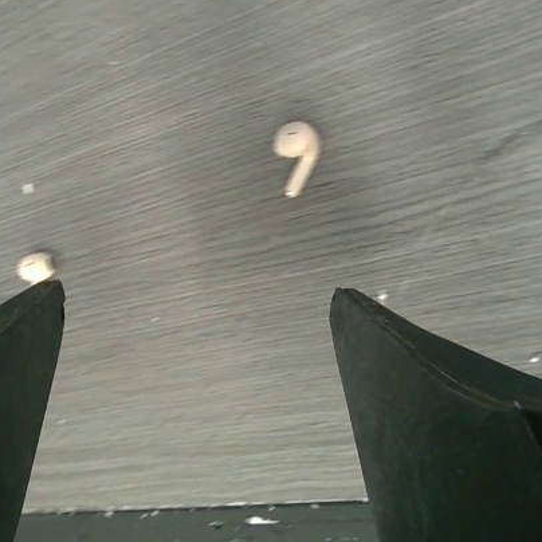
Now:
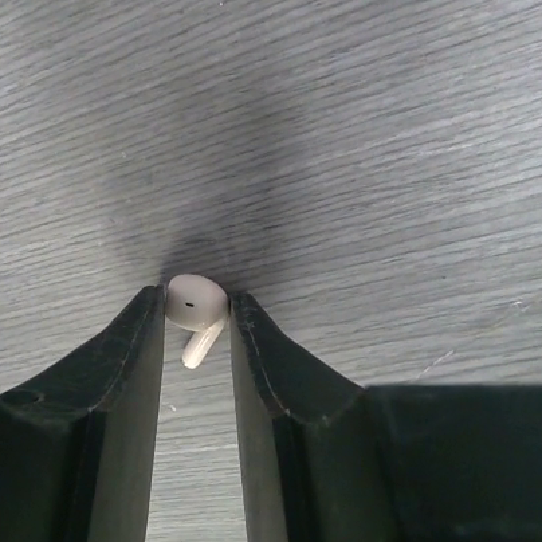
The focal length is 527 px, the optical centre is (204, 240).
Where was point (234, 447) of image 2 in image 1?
[317, 271]
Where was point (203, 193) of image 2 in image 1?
[308, 66]
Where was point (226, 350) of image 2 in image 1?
[317, 185]
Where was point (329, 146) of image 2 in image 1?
[390, 29]
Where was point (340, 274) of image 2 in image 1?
[397, 119]
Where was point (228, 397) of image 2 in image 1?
[316, 225]
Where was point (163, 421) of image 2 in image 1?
[264, 251]
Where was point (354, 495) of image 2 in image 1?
on the gripper
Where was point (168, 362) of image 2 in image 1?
[274, 198]
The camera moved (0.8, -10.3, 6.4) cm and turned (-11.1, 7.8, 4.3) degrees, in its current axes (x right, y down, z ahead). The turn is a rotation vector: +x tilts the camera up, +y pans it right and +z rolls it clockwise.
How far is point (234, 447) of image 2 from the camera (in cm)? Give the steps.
In image 1: (317, 271)
Lens distortion: small
With the camera's turn undone = (317, 271) rotated by (11.1, -7.8, -4.3) degrees = (242, 163)
Parallax in y = 163 − 447 = -284 px
Pixels from centre = 163 − 240 = -77 px
Depth = (focal length × move down − pixels from centre × move ahead) ÷ parallax = (527 × (-10.3) − (-77) × 6.4) ÷ (-284) = (-5428.1 − (-492.8)) ÷ (-284) = -4935.3 ÷ (-284) = 17.4 cm
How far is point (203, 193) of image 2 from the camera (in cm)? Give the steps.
In image 1: (308, 66)
Lens distortion: small
With the camera's turn undone = (308, 66) rotated by (11.1, -7.8, -4.3) degrees = (223, -58)
Parallax in y = -58 − 193 = -251 px
Pixels from centre = -58 − 240 = -298 px
Depth = (focal length × move down − pixels from centre × move ahead) ÷ parallax = (527 × (-10.3) − (-298) × 6.4) ÷ (-251) = (-5428.1 − (-1907.2)) ÷ (-251) = -3520.9 ÷ (-251) = 14.0 cm
